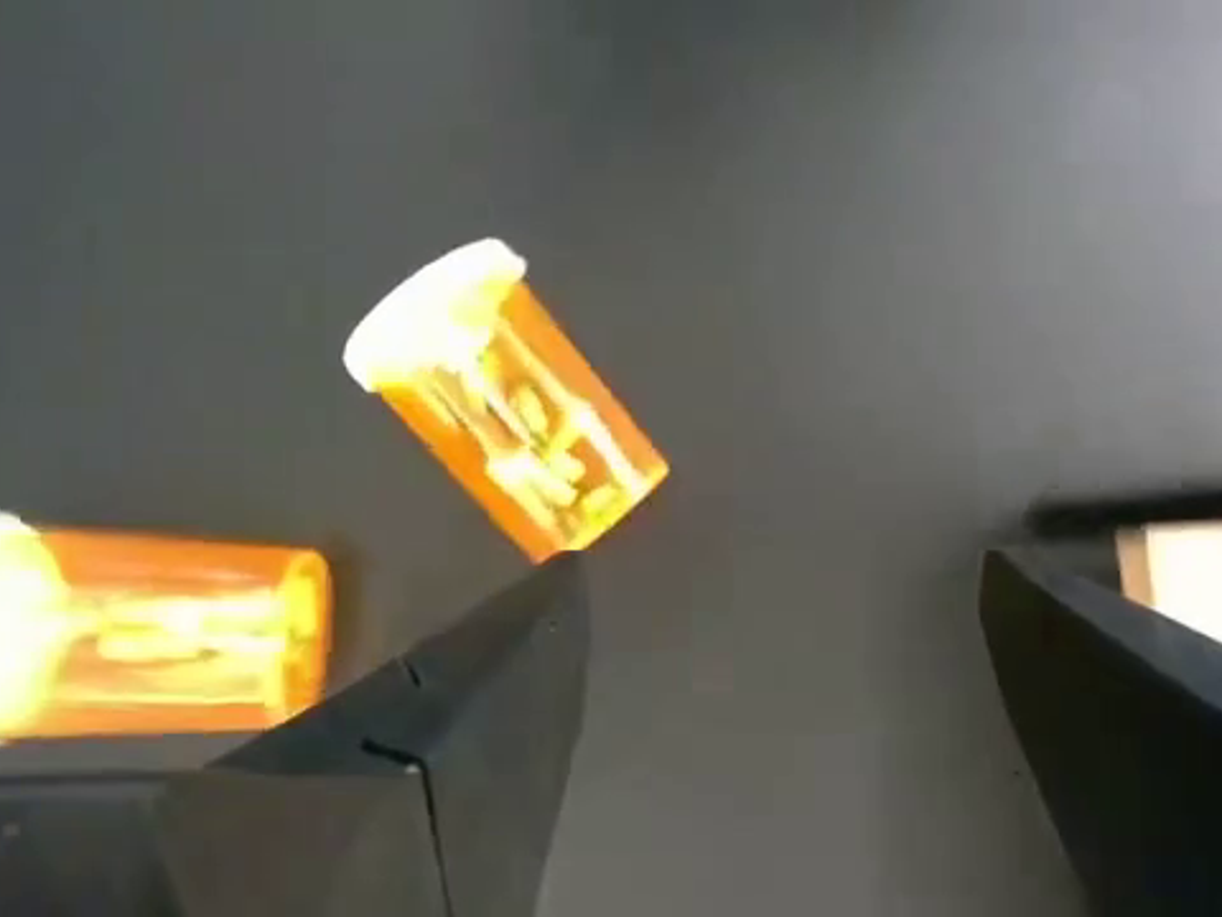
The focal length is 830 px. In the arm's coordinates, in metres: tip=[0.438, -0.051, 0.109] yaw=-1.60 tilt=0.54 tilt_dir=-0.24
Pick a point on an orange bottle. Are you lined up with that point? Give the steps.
Orange bottle: at (98, 632)
Where the gripper would land: (717, 597)
Error right in the image ≈ -0.131 m
Error up in the image ≈ -0.008 m
Image right, in the arm's axes = (cos(yaw), sin(yaw)) = (cos(-1.60), sin(-1.60)) = (-0.029, -1.000)
Image up, in the arm's axes = (-sin(yaw), cos(yaw)) = (1.000, -0.029)
Move = error right * image right + error up * image up = -0.131 * (-0.029, -1.000) + (-0.008) * (1.000, -0.029) = (-0.004, 0.131) m
New position = tip + move = (0.438, -0.051) + (-0.004, 0.131) = (0.434, 0.080) m
Distance to move = sqrt((-0.004)^2 + 0.131^2) = 0.131 m
Lined up (within 0.02 m)? 0.131 >= 0.02, so no
